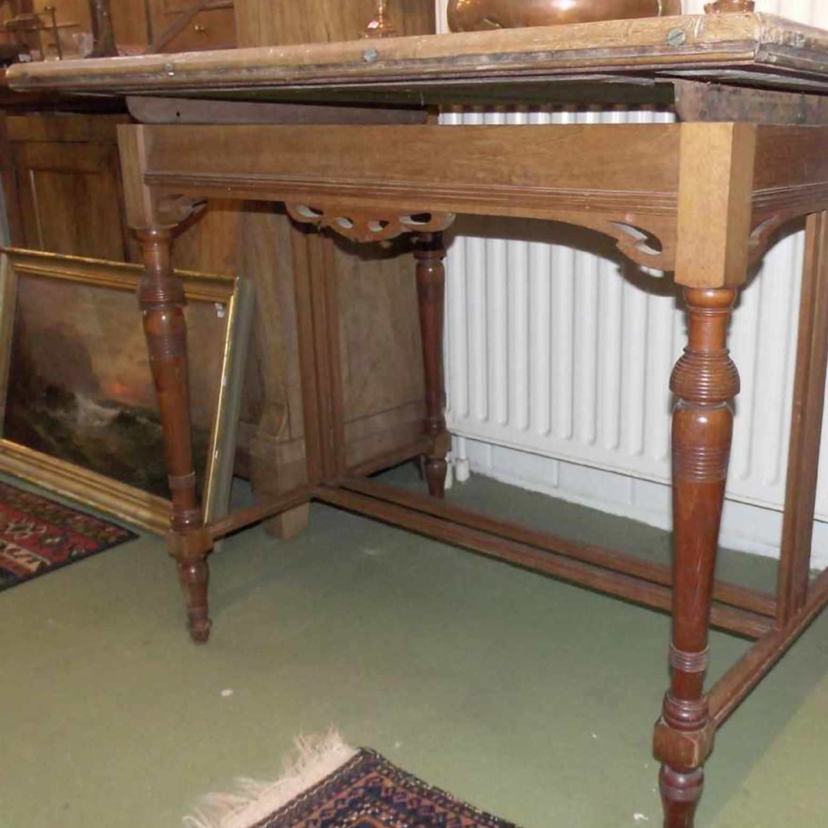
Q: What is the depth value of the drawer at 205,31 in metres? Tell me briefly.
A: 2.73 meters or so.
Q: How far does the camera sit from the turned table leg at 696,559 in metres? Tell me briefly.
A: About 1.56 meters.
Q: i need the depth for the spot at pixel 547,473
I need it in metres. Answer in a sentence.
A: It's about 2.68 meters away.
